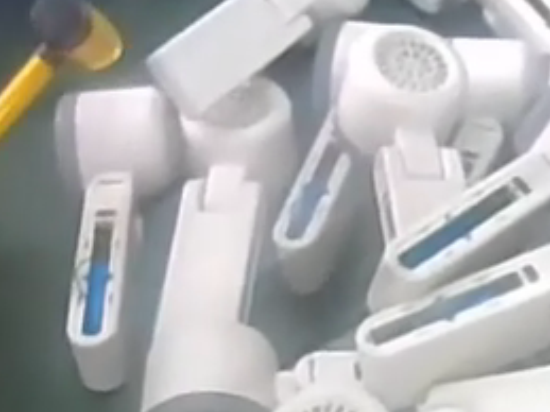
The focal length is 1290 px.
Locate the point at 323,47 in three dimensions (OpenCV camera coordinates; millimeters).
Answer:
(26, -85, 690)

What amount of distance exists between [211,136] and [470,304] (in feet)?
0.615

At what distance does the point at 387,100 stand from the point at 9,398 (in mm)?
226

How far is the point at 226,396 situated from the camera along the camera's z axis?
54.3 cm

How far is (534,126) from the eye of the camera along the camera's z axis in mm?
582

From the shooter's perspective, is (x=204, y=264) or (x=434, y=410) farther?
(x=204, y=264)

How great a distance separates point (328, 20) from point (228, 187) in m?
0.119

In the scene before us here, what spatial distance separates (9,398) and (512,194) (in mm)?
256

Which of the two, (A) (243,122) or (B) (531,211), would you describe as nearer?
(B) (531,211)

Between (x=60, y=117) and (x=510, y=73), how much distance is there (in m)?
0.230

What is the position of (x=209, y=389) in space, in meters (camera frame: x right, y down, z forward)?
(-0.027, 0.077, 0.552)

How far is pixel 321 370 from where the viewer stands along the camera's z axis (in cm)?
54.9

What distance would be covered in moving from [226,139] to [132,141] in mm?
51

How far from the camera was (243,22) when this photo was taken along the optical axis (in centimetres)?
65.9

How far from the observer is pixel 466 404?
0.522 metres

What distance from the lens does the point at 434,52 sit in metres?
0.616

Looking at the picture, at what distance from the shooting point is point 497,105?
652 mm

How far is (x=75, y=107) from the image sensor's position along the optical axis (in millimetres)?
660

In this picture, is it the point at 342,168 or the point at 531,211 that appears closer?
the point at 531,211

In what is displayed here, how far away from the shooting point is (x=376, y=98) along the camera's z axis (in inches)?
24.02

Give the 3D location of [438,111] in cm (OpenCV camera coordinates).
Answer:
(7.8, -4.5, 61.2)
